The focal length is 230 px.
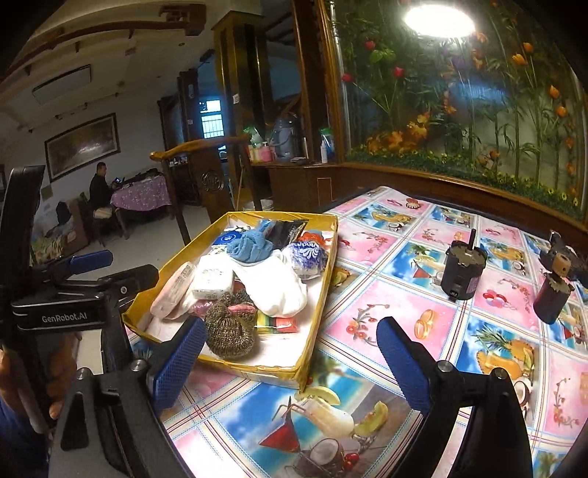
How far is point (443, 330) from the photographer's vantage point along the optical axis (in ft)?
0.685

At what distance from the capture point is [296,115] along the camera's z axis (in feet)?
5.698

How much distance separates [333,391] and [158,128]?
537.3 centimetres

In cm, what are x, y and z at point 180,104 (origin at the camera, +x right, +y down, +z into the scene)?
(-185.2, -253.6, 286.9)

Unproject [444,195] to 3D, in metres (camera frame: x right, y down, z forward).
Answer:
(0.896, -0.341, 1.058)

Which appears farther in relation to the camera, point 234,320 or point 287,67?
point 287,67

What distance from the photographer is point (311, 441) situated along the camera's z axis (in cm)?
13.4

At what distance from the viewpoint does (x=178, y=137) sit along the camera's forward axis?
357.3 cm

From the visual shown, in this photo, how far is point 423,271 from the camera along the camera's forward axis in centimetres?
31.2

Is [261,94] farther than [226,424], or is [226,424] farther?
[261,94]

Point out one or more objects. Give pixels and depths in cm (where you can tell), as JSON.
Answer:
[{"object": "person", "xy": [100, 187]}, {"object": "patterned tablecloth", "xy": [386, 305], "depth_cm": 26.3}, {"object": "scrubber", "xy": [230, 335], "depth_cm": 19.5}]

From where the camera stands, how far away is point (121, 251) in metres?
2.495

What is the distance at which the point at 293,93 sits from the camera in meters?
1.950

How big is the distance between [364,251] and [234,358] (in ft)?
0.914

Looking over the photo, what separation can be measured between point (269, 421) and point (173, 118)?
5.016 meters

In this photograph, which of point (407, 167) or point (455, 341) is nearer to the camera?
point (455, 341)

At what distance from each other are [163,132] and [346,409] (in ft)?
17.645

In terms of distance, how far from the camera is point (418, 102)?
0.952 metres
